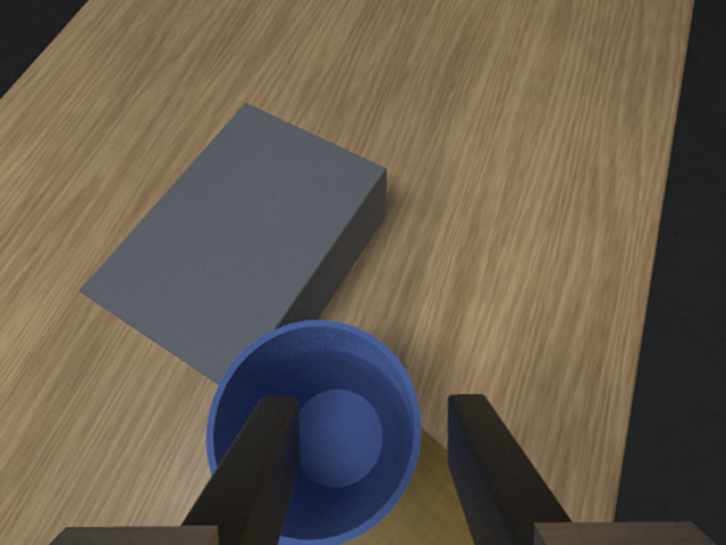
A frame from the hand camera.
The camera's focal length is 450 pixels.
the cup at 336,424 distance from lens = 278 mm.
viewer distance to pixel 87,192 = 362 mm.
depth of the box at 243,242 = 268 mm.
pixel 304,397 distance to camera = 277 mm.
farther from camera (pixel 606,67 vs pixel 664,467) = Pixel 664,467.
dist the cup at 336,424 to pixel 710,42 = 1549 mm.
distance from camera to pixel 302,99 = 390 mm.
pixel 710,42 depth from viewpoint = 1232 mm.
